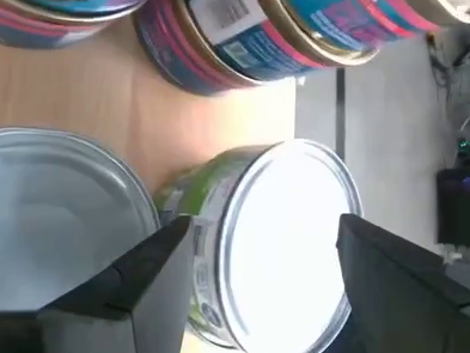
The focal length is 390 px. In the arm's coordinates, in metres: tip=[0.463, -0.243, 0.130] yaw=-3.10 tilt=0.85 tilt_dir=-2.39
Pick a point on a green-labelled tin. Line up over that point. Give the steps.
Green-labelled tin: at (263, 253)
Where the gripper would land: (213, 230)
Gap right in the image ≈ 0.022 m
Gap up in the image ≈ -0.008 m
Image right, in the arm's axes = (cos(yaw), sin(yaw)) = (cos(-3.10), sin(-3.10)) = (-0.999, -0.042)
Image up, in the arm's axes = (-sin(yaw), cos(yaw)) = (0.042, -0.999)
Move = gap right × image right + gap up × image up = 0.022 × (-0.999, -0.042) + (-0.008) × (0.042, -0.999) = (-0.022, 0.007) m
New position = tip + move = (0.463, -0.243) + (-0.022, 0.007) = (0.441, -0.236) m
Distance to move = √((-0.022)² + 0.007²) = 0.023 m
Lined up before the move (within 0.02 m)? 0.023 ≥ 0.02, so no
